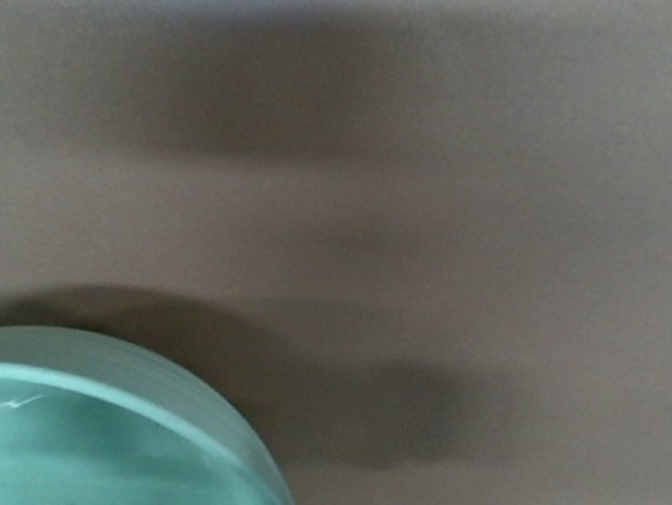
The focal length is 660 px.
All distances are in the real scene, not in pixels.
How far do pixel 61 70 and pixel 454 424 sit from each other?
139 millimetres

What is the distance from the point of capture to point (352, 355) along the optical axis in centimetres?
17.9

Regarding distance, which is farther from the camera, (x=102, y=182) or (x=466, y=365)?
(x=466, y=365)

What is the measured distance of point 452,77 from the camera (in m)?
0.155

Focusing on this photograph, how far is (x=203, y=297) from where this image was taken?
0.561 feet

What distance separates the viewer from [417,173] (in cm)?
16.2

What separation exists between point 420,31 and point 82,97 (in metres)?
0.079

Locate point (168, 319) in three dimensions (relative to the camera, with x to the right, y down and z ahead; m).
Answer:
(-0.045, 0.018, 0.173)

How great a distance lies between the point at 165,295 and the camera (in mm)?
170

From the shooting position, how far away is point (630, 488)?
0.655 ft

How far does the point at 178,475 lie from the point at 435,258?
0.095 metres

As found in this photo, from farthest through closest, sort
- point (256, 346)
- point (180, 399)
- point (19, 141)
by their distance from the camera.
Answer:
point (256, 346), point (19, 141), point (180, 399)

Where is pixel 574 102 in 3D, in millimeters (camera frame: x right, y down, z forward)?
(56, -35, 158)

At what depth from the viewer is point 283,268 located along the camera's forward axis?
0.555ft

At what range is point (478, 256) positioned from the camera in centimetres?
17.1

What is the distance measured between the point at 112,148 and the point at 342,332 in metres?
0.075

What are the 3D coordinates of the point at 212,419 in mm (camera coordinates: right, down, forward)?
(-26, 35, 135)

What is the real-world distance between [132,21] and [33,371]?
0.265 ft

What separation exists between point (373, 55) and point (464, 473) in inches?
4.84

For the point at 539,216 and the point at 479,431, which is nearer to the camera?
the point at 539,216

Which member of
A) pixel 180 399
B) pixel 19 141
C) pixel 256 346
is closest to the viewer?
pixel 180 399

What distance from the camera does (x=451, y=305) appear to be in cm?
17.5

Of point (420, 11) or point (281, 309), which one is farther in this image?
point (281, 309)
